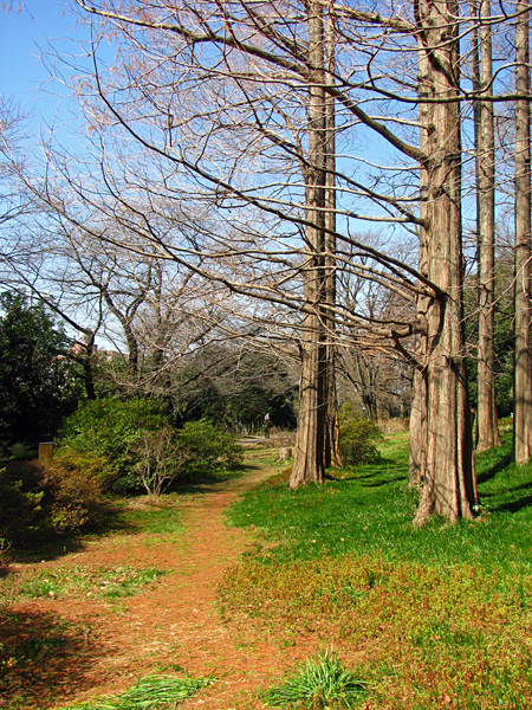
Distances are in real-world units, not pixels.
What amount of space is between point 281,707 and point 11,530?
5.62m

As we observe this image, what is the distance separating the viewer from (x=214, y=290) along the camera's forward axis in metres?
7.73

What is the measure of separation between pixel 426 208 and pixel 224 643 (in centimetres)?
617

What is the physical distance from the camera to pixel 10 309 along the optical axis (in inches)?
583

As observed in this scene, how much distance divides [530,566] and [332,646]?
2.23 m

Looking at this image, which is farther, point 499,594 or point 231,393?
point 231,393

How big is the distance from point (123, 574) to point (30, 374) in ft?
29.9

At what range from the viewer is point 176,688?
12.3 ft

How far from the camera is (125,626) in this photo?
17.3 ft

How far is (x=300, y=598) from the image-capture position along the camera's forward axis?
543 centimetres

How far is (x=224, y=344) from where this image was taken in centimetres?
1360

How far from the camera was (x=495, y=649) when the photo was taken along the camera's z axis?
378 cm

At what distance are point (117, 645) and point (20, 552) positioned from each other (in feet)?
12.6

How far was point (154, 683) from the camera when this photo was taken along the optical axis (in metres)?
3.83

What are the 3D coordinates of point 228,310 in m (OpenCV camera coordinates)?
(-0.55, -0.65, 8.23)

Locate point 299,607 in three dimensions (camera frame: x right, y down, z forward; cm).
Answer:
(32, 238, 526)

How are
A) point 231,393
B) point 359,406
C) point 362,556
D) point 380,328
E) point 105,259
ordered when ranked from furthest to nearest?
1. point 359,406
2. point 231,393
3. point 105,259
4. point 380,328
5. point 362,556

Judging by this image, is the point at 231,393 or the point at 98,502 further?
the point at 231,393

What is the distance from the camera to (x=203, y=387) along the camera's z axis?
1734 cm

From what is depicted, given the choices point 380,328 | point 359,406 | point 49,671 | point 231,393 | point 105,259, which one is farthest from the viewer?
point 359,406

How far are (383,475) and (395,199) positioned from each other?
9.47 m

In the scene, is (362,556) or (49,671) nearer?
(49,671)

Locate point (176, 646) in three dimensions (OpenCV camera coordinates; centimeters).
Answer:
(-76, 249, 477)
